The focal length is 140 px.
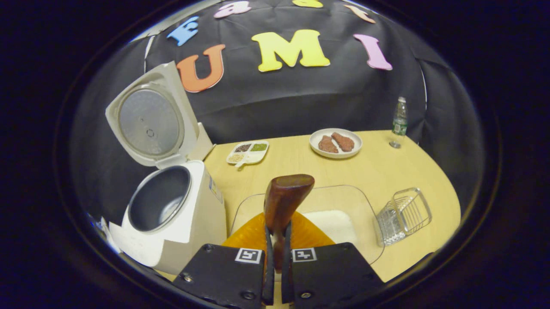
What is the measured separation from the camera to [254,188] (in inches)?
15.03

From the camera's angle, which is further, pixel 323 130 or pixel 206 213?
pixel 323 130

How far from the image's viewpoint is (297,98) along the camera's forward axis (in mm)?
612

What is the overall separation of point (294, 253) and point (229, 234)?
0.856 feet

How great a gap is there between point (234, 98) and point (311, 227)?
715mm

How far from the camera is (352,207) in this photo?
0.258m

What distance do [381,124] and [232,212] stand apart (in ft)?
2.929

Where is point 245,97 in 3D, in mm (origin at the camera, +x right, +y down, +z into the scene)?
(-157, -347, 626)

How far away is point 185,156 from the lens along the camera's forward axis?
0.869 ft

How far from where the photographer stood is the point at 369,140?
48.4 cm

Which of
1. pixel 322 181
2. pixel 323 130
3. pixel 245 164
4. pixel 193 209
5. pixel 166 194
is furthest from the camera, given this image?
pixel 323 130

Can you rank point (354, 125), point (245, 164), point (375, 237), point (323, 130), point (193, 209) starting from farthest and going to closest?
point (354, 125) → point (323, 130) → point (245, 164) → point (375, 237) → point (193, 209)

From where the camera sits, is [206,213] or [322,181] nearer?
[206,213]

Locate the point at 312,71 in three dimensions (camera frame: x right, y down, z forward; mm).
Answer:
(177, -478, 530)

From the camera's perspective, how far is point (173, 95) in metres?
0.171

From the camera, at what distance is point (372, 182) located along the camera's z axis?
304 mm

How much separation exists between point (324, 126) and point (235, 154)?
1.543 ft

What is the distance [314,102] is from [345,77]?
238 mm

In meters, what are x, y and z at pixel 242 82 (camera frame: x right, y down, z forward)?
(-0.169, -0.427, 0.584)

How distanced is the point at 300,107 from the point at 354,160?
399 mm

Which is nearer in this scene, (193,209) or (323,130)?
(193,209)

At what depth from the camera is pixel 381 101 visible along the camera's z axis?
1.795 feet

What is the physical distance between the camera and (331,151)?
1.488 feet
